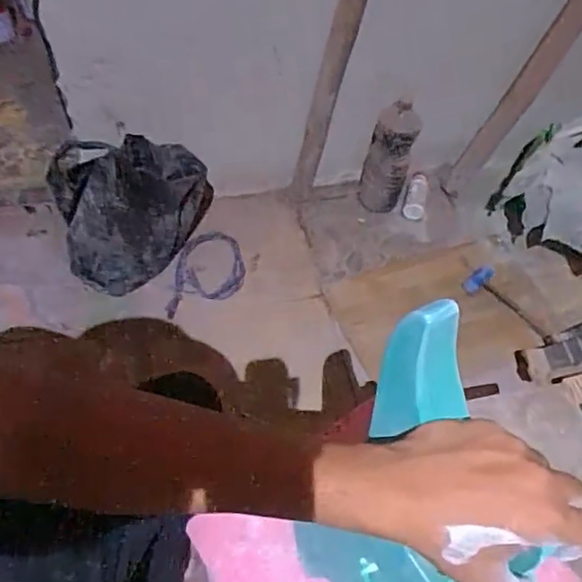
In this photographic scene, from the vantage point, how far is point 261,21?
1.130m

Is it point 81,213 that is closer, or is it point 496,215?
point 81,213

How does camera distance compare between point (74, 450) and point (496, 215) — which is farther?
point (496, 215)

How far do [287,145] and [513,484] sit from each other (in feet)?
3.811

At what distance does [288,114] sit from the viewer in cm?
134.1

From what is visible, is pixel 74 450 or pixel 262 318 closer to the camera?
pixel 74 450

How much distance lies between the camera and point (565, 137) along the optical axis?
1.281m

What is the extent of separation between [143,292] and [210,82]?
46.5 centimetres

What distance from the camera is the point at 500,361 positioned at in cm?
133.2

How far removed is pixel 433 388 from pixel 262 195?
1151 mm

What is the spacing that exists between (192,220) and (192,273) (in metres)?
0.114

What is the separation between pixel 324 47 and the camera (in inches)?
47.76

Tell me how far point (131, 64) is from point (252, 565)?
96.1 centimetres

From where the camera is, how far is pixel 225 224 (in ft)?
4.681

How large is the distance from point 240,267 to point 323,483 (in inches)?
39.31

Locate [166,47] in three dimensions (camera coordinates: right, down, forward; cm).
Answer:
(-24.5, -48.0, 119.5)

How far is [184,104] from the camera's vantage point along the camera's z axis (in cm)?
130.0

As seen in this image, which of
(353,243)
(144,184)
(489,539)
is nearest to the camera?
(489,539)

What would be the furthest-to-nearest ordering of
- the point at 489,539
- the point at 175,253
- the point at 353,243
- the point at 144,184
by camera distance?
the point at 353,243 > the point at 175,253 > the point at 144,184 > the point at 489,539

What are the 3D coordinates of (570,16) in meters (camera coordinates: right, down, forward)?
(0.577, -0.566, 1.248)

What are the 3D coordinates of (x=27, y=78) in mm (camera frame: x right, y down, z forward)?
(-712, -575, 1634)

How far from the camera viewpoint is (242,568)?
0.660m

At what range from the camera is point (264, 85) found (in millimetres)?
1270
